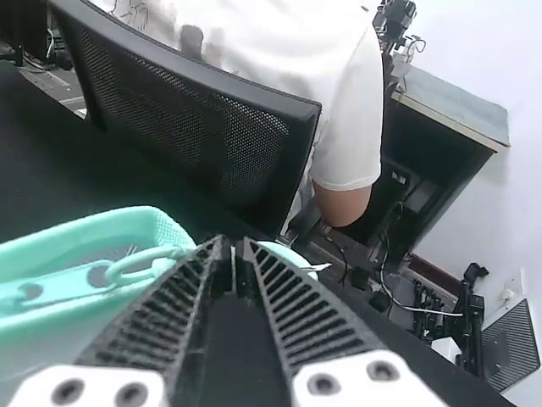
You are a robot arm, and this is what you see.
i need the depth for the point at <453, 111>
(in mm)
1349 millimeters
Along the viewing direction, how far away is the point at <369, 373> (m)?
0.078 meters
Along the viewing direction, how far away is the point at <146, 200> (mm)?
459 millimeters
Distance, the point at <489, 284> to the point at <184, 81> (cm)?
152.8 centimeters
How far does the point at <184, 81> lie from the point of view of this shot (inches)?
17.3 inches
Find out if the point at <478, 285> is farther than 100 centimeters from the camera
yes
